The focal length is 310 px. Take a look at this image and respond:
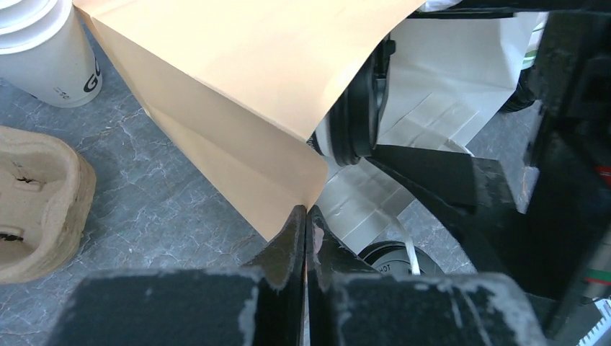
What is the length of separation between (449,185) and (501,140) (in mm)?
369

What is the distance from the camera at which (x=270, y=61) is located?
13.0cm

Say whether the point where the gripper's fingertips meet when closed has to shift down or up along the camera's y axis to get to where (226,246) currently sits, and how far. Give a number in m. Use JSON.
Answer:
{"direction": "down", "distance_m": 0.054}

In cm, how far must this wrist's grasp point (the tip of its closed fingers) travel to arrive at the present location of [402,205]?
8.7

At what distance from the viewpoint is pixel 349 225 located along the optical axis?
0.206m

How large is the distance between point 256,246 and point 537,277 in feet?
0.836

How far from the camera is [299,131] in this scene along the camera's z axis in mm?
107

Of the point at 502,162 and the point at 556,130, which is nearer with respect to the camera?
the point at 556,130

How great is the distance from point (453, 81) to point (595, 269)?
208mm

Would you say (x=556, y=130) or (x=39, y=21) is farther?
(x=39, y=21)

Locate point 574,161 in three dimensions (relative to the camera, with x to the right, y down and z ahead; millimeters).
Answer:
(87, -4, 101)

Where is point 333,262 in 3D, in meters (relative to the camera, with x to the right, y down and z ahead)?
(0.006, 0.023, 0.081)

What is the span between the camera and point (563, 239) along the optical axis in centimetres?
10.4

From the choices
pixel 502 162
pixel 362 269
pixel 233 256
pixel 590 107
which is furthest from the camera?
pixel 502 162

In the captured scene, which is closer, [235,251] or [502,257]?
[502,257]

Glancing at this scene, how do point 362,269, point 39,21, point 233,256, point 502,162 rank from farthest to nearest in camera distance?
point 502,162 → point 233,256 → point 39,21 → point 362,269

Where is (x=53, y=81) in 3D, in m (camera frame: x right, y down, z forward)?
(-0.209, -0.075, 0.251)

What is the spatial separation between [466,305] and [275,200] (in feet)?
0.466

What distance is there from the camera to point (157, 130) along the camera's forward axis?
323 mm

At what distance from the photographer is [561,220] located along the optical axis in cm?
10.6

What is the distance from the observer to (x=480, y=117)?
251 mm

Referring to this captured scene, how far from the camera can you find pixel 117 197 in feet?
0.976

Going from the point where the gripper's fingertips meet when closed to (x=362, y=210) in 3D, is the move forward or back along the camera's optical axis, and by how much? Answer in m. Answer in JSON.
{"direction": "forward", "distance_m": 0.060}

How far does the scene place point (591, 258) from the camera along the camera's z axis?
9.0 centimetres

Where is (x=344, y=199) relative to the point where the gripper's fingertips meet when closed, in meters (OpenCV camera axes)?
(0.026, -0.001, 0.068)

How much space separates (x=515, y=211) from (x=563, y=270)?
0.040m
